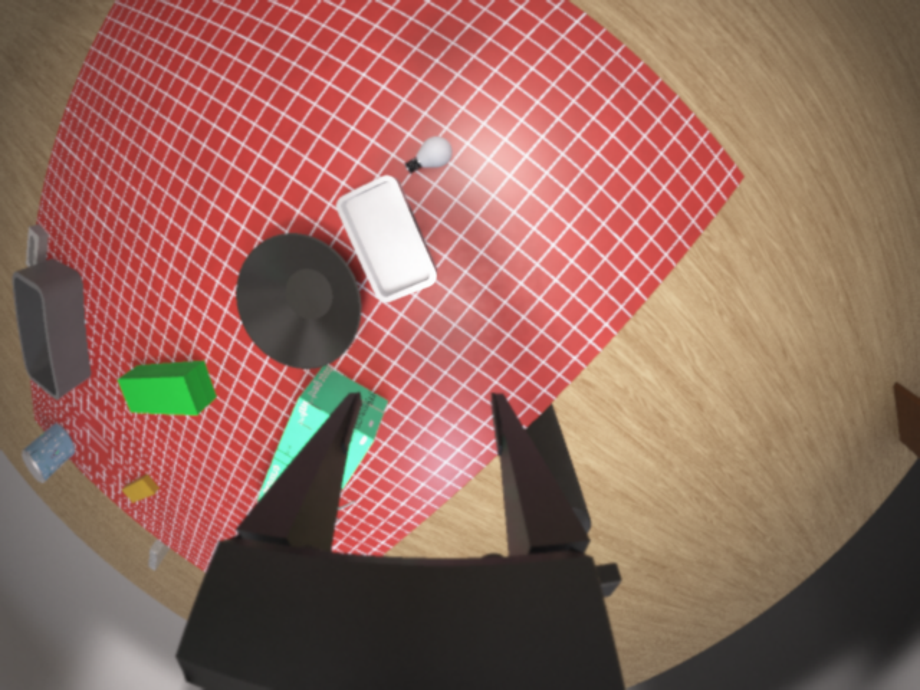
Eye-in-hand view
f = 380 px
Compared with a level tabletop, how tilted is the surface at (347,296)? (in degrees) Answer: 42 deg
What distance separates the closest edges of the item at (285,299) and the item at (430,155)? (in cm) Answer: 8.7 cm
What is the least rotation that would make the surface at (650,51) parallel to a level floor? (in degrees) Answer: 0 deg
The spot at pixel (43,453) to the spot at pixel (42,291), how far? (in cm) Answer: 37.8 cm
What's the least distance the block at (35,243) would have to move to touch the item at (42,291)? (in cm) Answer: 0.8 cm
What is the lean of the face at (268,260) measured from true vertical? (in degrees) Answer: 48 deg
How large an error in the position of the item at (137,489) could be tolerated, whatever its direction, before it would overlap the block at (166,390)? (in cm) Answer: 18.2 cm
